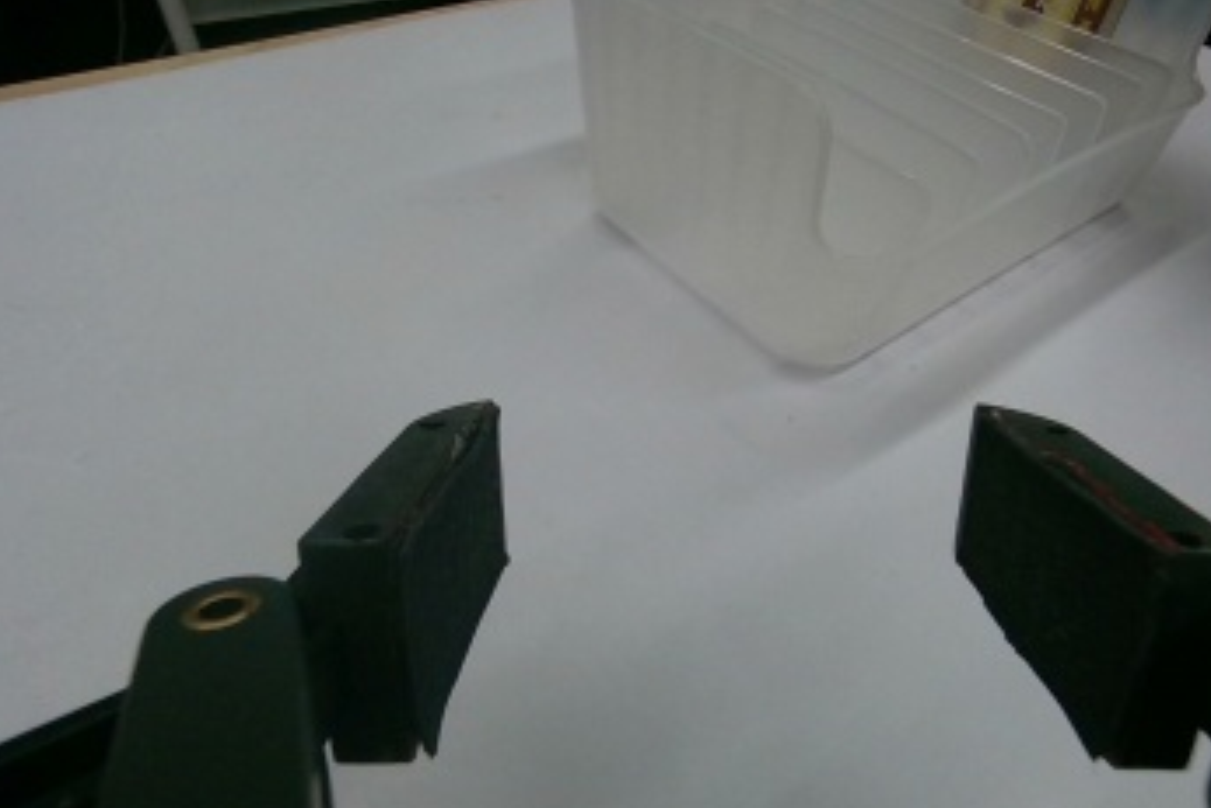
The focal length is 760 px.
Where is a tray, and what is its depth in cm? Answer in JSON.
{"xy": [897, 169], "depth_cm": 32.0}
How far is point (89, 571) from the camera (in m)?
0.185
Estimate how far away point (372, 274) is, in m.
0.269
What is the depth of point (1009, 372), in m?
0.257
